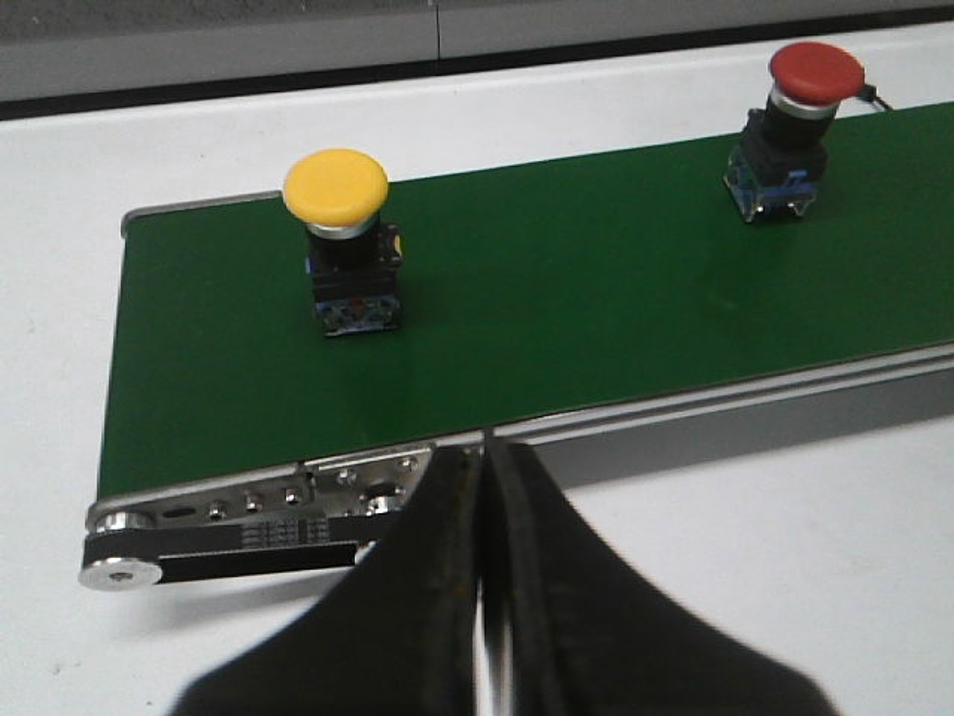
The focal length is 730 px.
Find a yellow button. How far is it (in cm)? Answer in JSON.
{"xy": [336, 187], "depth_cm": 25.7}
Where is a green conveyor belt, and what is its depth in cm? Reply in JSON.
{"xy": [582, 282], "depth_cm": 33.6}
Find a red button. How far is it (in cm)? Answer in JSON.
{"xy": [816, 73], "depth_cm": 30.1}
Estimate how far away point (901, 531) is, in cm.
33.7
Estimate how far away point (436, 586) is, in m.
0.075
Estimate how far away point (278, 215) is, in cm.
36.1
